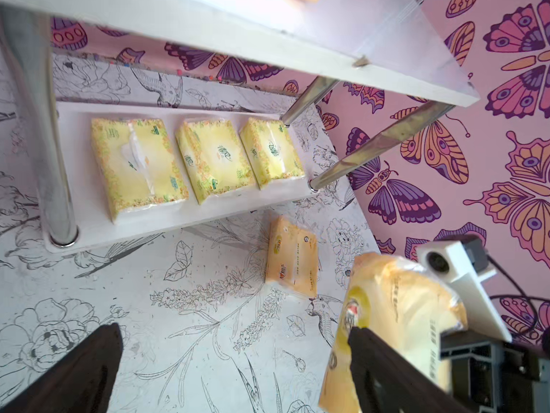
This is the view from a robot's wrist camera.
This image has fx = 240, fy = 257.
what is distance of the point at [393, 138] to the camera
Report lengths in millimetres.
419 millimetres

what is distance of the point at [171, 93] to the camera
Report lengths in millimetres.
490 millimetres

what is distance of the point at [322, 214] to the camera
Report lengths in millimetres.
640 millimetres

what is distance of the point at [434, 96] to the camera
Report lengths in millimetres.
273 millimetres

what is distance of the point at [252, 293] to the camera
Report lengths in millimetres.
438 millimetres

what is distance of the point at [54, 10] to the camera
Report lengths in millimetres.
62 millimetres

